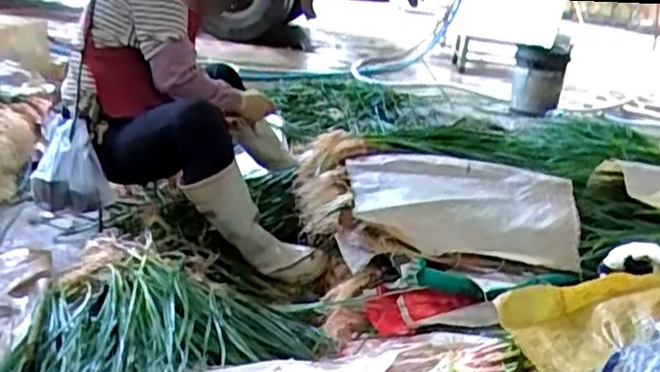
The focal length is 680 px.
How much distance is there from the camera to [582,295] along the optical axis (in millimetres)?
878

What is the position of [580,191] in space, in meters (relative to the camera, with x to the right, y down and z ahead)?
(0.629, 0.015, 1.716)

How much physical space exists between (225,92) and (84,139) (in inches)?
16.31

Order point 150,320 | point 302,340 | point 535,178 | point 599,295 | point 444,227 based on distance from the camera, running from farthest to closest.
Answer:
point 535,178
point 444,227
point 302,340
point 150,320
point 599,295

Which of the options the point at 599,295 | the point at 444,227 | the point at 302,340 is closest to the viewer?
the point at 599,295

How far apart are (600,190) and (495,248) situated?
0.384 meters

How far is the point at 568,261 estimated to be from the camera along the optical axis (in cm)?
148.6

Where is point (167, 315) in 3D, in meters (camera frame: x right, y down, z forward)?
(-0.251, 0.199, 1.052)

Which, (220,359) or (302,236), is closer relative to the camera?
(220,359)

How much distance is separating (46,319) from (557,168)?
4.425 ft

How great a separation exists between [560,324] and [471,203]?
27.83 inches

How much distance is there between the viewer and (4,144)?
1.773 meters

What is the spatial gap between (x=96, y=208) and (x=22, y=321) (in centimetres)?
53.7

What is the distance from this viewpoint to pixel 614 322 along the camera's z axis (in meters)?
0.814

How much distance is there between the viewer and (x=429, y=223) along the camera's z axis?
1468mm

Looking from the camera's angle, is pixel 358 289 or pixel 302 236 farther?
pixel 302 236

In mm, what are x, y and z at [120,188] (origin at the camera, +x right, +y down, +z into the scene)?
(-517, 6, 1683)

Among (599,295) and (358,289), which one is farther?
(358,289)

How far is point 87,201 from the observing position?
1.570 m

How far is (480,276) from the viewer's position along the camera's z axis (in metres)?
1.393

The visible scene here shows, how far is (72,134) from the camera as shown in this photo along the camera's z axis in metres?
1.552

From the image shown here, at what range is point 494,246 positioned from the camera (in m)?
1.514

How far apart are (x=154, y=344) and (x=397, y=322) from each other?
46.6 centimetres
